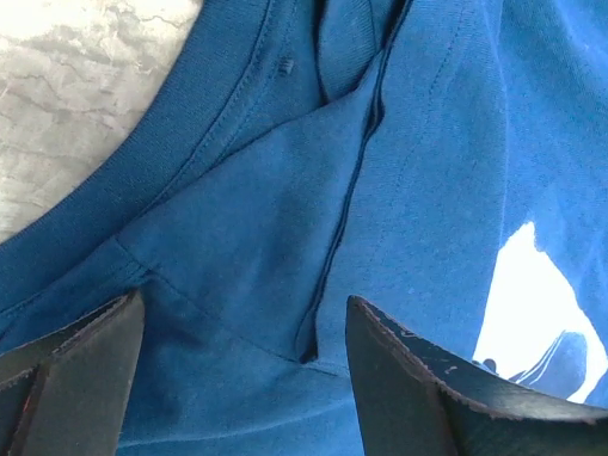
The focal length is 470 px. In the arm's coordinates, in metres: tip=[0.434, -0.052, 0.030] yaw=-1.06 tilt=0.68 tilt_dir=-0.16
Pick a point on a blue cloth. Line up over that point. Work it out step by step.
Blue cloth: pixel (361, 121)
Spot straight below the gripper: (229, 292)
Error right in the image ≈ 0.045 m
Error up in the image ≈ 0.055 m
Image right, in the arm's axes = (cos(yaw), sin(yaw)) = (cos(-1.06), sin(-1.06)) = (0.489, -0.872)
Image up, in the arm's axes = (-sin(yaw), cos(yaw)) = (0.872, 0.489)
Move = error right × image right + error up × image up = 0.045 × (0.489, -0.872) + 0.055 × (0.872, 0.489) = (0.070, -0.012) m
Target = tip + move = (0.434, -0.052) + (0.070, -0.012) = (0.504, -0.064) m
Length of the move = √(0.070² + (-0.012)²) = 0.071 m
Already lined up (within 0.02 m)? 0.071 ≥ 0.02, so no
